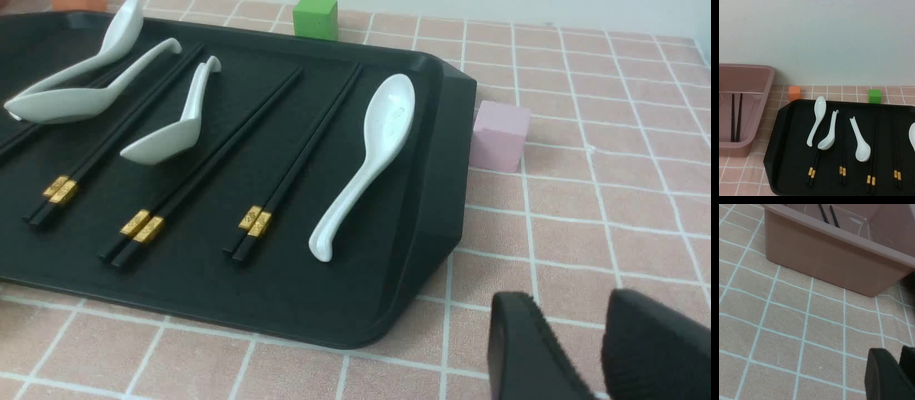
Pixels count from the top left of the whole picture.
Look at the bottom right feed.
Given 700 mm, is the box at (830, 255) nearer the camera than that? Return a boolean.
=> true
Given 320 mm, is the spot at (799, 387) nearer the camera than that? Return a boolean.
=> true
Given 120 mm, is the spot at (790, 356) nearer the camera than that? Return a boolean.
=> false
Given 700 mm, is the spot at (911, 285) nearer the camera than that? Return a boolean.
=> true
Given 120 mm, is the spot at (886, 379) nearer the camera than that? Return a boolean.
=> true
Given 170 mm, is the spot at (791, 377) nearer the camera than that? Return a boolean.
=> false
